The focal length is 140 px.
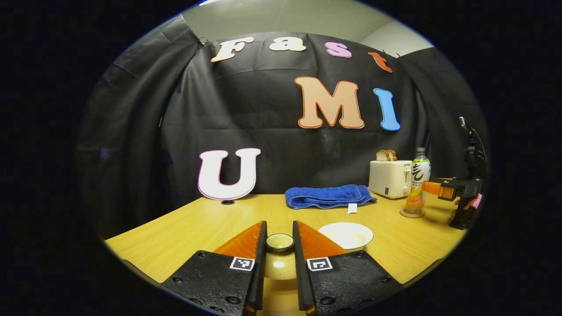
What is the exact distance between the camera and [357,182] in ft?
2.275

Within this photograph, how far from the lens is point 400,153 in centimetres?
71.8

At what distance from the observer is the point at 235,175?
2.216ft

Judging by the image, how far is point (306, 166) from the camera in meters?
0.686

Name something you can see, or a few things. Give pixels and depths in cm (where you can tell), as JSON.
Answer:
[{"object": "folded blue towel", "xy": [329, 196], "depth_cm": 48.0}, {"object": "open teacup", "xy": [347, 235]}, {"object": "wooden table", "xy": [184, 228], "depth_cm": 24.2}, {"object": "bottle", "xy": [418, 184]}, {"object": "cream teacup lid", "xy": [279, 263]}]

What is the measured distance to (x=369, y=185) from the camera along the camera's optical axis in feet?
2.122

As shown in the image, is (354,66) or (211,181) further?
(354,66)

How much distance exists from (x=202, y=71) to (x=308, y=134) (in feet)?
2.736

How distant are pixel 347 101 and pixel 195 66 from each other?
3.341 feet

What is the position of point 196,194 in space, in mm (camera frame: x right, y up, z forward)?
(-412, -195, 575)

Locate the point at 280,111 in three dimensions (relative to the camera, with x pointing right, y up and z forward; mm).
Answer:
(-5, 275, 669)

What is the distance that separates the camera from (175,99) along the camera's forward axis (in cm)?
54.4

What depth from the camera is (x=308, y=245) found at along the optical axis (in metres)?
0.090

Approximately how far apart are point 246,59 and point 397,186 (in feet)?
3.699

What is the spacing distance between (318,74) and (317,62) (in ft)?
0.449

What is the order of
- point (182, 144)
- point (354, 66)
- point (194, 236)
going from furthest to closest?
point (354, 66) → point (182, 144) → point (194, 236)

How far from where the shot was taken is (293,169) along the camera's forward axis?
68.3 centimetres

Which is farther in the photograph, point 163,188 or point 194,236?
point 163,188
